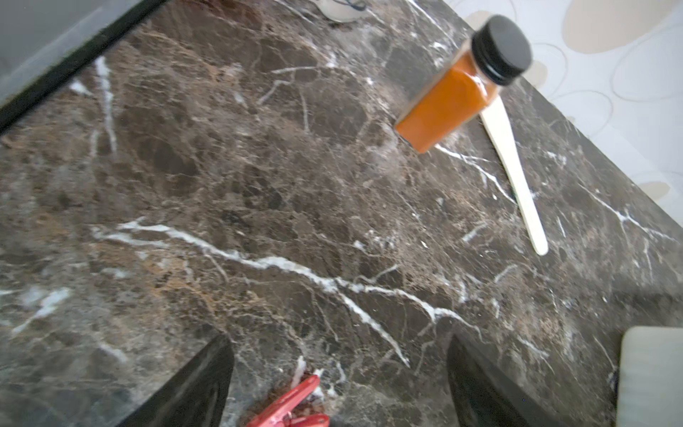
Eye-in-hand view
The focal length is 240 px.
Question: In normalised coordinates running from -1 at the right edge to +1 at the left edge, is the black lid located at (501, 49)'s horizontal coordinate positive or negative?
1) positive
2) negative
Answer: 2) negative

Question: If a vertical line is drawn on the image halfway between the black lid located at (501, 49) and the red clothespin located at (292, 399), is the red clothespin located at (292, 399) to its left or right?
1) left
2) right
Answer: 1) left

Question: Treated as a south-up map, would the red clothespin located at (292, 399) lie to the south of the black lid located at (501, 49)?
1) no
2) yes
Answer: 1) no

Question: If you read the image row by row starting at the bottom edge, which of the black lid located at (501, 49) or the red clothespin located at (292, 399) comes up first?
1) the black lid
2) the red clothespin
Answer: 2) the red clothespin

